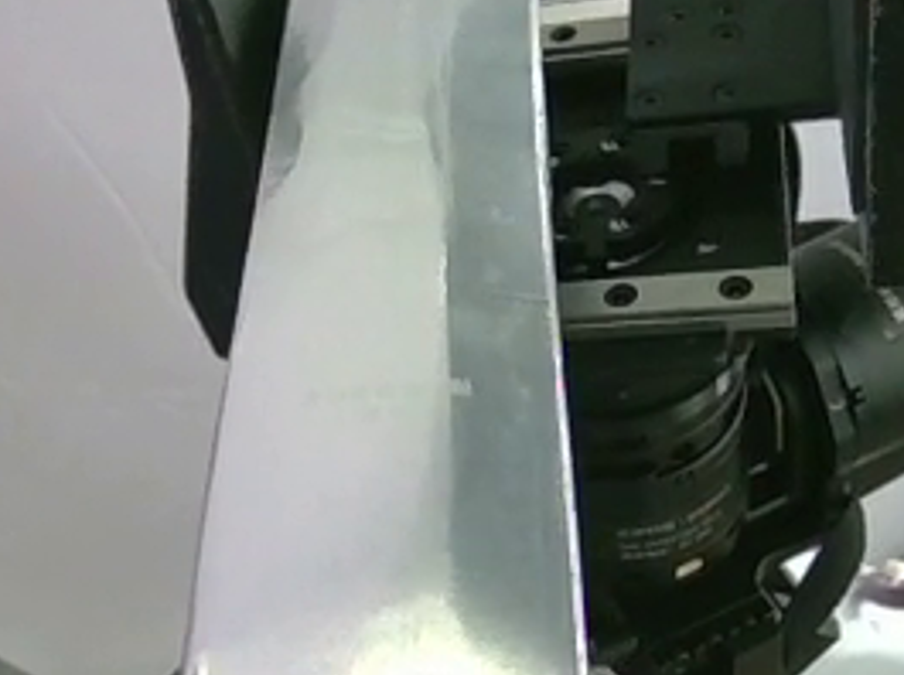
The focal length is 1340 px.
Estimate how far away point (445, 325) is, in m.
0.151
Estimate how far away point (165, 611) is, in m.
0.831
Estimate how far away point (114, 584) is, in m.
0.816
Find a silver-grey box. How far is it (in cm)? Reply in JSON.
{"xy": [387, 669], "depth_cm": 12.4}
